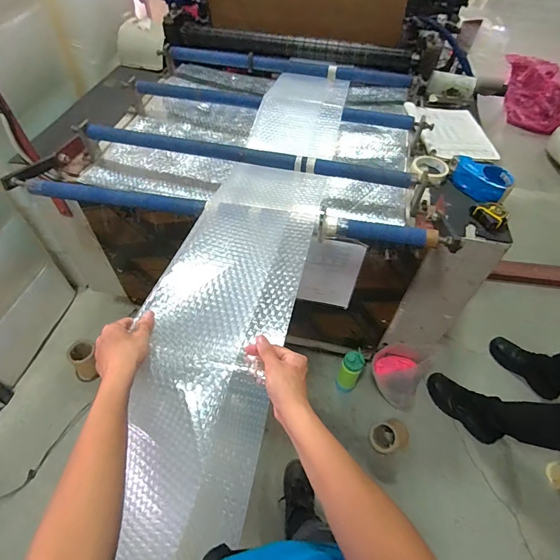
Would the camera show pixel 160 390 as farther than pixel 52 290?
No

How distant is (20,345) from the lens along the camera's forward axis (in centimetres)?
136.5

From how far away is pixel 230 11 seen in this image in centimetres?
134.5

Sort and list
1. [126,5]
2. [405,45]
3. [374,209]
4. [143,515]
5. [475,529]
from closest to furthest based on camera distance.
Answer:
[143,515]
[374,209]
[475,529]
[405,45]
[126,5]

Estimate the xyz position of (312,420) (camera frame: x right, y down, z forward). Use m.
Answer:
(0.038, 0.164, 0.422)

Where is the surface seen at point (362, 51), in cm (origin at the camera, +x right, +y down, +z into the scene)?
(29.1, -80.2, 126.8)

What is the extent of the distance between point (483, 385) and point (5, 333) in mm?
1893

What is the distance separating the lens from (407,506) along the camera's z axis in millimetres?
1160

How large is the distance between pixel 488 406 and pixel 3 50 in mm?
1879

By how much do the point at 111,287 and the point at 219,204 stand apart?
1059 millimetres

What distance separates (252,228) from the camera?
2.305ft

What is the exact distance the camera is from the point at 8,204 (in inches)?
47.13

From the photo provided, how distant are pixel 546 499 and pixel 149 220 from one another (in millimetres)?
1523

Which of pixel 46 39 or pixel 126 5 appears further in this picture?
pixel 126 5

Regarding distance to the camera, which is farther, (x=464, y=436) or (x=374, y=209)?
(x=464, y=436)

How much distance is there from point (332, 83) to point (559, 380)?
1.334m

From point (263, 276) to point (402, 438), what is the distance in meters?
0.915

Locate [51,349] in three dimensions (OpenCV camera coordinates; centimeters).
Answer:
(-95.0, 28.8, 150.0)

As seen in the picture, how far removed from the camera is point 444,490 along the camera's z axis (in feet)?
3.860

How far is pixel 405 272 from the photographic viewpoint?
0.942 metres

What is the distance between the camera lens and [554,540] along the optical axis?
1.139 m

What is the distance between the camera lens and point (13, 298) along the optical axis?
1304mm

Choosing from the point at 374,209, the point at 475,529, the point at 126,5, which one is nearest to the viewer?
the point at 374,209
